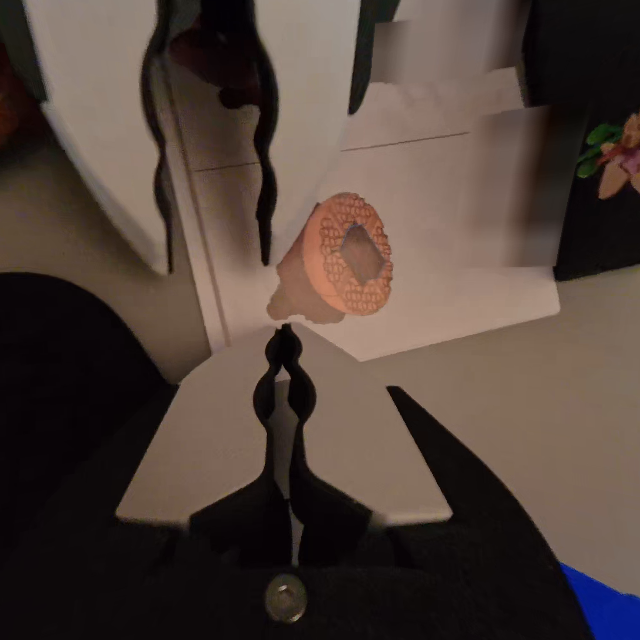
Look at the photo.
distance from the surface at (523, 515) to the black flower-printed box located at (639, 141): 16.1 centimeters.
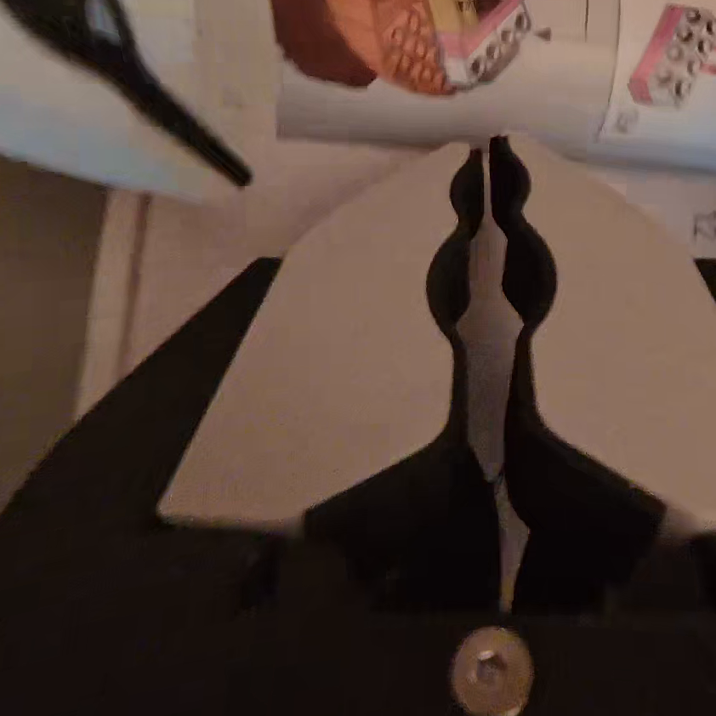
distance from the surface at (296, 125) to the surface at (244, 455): 10.0 centimeters.
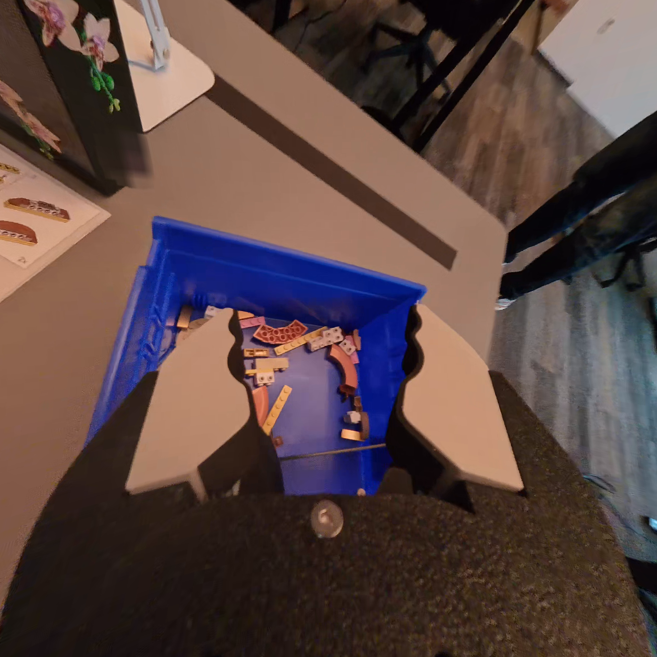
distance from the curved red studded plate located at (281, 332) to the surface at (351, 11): 265.8 centimeters.
